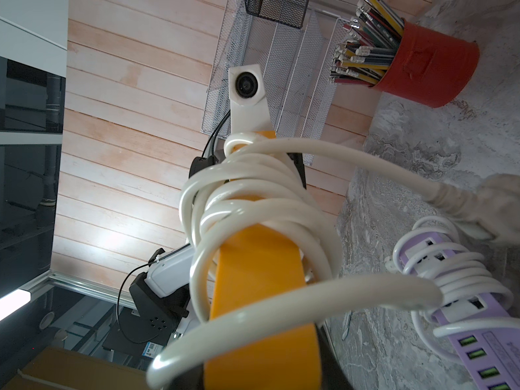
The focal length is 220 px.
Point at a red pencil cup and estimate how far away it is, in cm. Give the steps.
Pixel: (434, 63)
Edge pixels: (395, 56), (468, 80)
Size in pixels = √((468 - 395)² + (80 - 56)²) = 77 px
Physical size ≈ 11.1 cm
Depth = focal length × physical size / size in pixels = 220 × 11.1 / 77 = 31.7 cm
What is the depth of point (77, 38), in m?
0.662
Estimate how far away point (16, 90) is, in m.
1.808
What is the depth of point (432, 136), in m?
0.366
